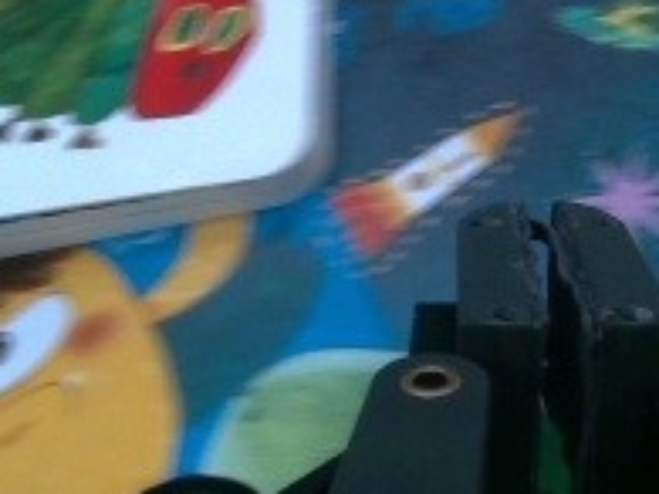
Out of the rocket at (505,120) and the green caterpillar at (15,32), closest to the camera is the rocket.
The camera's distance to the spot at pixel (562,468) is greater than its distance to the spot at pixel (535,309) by 2.7 cm.
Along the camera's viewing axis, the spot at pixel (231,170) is 14.9 cm out.
